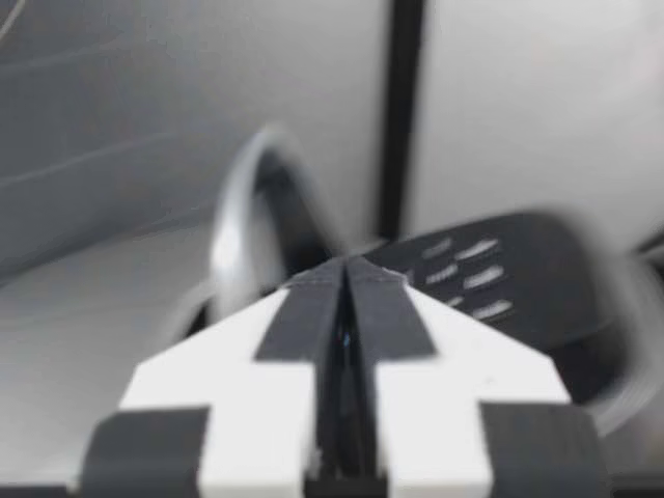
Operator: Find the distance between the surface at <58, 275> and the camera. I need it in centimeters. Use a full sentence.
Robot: The surface at <58, 275> sits 31.9 cm from the camera.
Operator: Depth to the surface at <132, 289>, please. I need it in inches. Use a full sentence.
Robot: Along the camera's viewing axis, the surface at <132, 289> is 11.8 in out.
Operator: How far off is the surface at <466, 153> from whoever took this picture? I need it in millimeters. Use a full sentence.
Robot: The camera is separated from the surface at <466, 153> by 493 mm.
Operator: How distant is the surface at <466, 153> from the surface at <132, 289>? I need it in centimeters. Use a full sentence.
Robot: A string stretched from the surface at <132, 289> to the surface at <466, 153> would measure 28.1 cm.
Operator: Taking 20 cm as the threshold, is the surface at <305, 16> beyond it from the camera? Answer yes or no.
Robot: Yes.
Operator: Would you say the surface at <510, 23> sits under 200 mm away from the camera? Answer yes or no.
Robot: No.
